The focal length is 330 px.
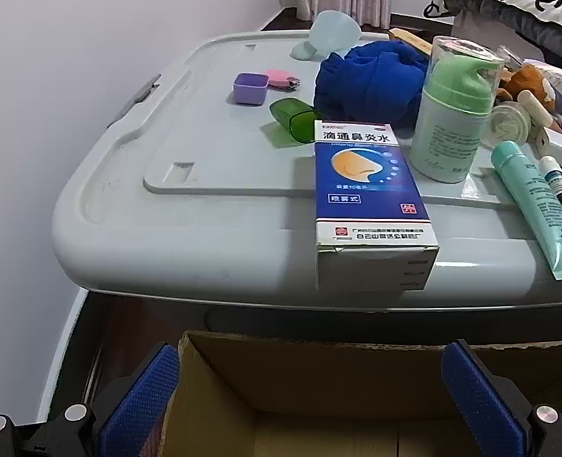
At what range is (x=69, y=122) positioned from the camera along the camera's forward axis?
426mm

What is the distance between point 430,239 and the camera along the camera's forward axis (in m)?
0.135

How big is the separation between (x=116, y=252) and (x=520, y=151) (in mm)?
294

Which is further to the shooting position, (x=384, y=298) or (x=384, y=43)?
(x=384, y=43)

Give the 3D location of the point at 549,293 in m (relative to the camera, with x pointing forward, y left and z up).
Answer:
(0.148, -0.165, -0.037)

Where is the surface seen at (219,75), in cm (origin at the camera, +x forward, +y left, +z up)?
(37.6, 8.0, 19.4)

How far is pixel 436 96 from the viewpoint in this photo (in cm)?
18.5

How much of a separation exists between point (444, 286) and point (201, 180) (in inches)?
6.83

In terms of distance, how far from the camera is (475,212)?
0.198 meters

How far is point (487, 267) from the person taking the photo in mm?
157

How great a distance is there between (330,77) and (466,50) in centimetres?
11.6

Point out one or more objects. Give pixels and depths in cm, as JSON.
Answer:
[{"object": "blue medicine box", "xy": [371, 198], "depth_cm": 15.6}, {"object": "grey storage-bin lid", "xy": [108, 209], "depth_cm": 22.3}]

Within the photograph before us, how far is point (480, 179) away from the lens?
22.0 cm

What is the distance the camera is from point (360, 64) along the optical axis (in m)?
0.245

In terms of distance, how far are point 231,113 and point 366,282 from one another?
22.4 cm

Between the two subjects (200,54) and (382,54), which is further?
(200,54)

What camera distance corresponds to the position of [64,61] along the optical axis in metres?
0.378

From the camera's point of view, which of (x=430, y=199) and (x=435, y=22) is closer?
(x=430, y=199)
